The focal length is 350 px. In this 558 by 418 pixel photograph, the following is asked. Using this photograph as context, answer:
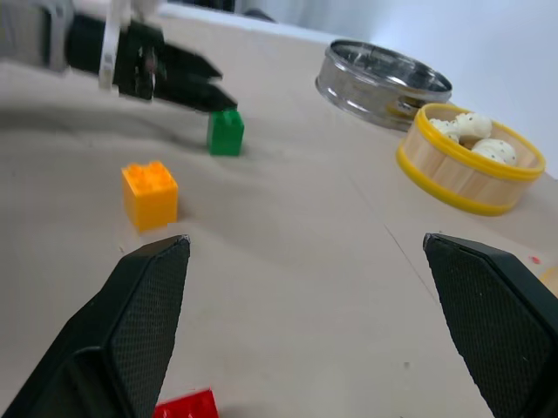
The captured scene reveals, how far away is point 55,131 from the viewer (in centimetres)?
31.2

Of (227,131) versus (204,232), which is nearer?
(204,232)

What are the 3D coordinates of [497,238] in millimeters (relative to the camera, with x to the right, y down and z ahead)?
(249, 33, 384)

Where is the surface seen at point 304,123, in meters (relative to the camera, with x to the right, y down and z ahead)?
(0.042, -0.116, 0.472)

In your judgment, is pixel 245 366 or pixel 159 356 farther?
pixel 245 366

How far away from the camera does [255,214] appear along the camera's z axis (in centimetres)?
30.1

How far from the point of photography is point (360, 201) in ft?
1.191

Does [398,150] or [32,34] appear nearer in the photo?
[32,34]

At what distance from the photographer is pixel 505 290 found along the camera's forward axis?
0.068m

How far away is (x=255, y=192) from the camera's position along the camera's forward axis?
1.066 ft

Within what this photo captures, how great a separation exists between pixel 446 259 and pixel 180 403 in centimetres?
11.8

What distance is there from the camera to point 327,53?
57.1cm

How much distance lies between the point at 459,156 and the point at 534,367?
0.388m

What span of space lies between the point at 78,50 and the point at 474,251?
0.315m

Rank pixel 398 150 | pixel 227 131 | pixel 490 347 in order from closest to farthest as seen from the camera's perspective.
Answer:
1. pixel 490 347
2. pixel 227 131
3. pixel 398 150

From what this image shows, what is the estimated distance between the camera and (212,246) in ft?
0.849

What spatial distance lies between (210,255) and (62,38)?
0.207 meters

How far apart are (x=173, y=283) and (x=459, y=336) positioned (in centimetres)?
7.1

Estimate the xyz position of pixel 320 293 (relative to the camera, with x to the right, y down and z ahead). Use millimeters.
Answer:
(34, 62, 252)

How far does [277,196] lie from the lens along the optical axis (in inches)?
12.99

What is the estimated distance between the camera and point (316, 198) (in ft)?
1.138

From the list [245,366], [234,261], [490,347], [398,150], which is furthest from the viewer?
[398,150]

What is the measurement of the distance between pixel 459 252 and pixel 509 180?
0.393 metres
